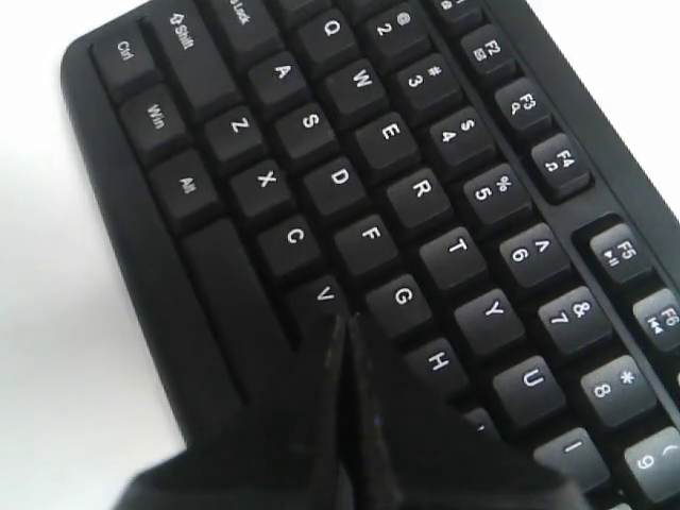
Measured along the approach axis, the fingertips are short of the keyboard at <407, 164> by 0.04 metres.
The gripper is lined up with the keyboard at <407, 164> once it moves 0.02 metres right and 0.04 metres up.
